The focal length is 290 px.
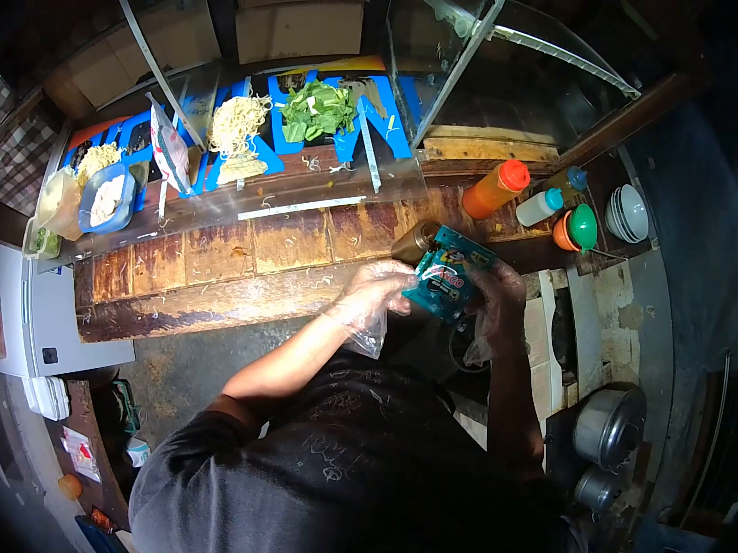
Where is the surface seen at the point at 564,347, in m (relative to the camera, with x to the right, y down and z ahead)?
(1.022, 0.379, 1.203)

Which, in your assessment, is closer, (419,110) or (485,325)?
(485,325)

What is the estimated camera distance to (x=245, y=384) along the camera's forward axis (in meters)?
0.34

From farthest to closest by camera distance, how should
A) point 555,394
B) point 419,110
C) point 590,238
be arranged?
point 555,394 → point 590,238 → point 419,110

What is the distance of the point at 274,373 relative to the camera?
35.2 cm

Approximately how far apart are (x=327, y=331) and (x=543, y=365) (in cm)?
92.7

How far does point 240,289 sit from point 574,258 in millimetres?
844

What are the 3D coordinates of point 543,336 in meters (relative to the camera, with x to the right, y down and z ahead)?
(0.660, 0.230, 0.921)

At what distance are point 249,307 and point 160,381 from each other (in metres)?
1.25

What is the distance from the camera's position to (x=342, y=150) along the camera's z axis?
17.36 inches

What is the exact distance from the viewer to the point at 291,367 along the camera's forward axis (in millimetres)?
360

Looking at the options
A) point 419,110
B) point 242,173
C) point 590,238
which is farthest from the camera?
point 590,238

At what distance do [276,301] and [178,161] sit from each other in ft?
1.02

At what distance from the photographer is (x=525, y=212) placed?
0.60 m

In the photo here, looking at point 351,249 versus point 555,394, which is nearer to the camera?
point 351,249

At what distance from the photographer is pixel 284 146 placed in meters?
0.42

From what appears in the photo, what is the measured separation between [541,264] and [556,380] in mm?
585

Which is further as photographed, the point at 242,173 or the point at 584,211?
the point at 584,211

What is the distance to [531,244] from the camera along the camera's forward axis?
2.077 feet

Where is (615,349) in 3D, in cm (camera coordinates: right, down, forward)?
(109.8, 33.2, 87.9)

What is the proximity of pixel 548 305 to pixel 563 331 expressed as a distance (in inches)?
16.10

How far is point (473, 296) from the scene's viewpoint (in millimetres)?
382

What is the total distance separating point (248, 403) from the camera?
0.32 m
